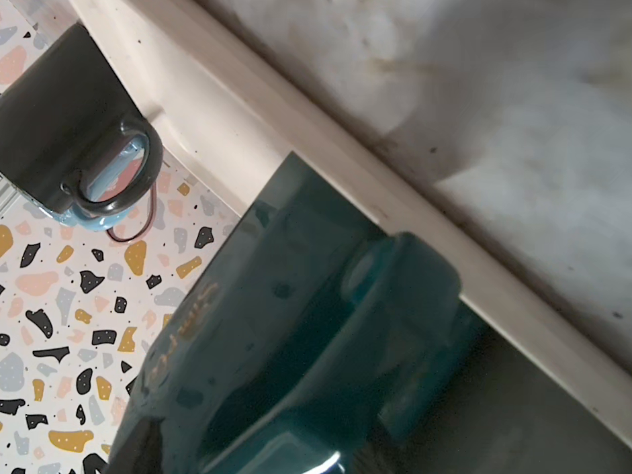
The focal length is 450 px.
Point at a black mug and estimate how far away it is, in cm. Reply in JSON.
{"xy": [58, 127], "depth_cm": 28.7}
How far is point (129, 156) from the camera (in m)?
0.317
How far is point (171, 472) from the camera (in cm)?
11.2
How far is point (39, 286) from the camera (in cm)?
82.3
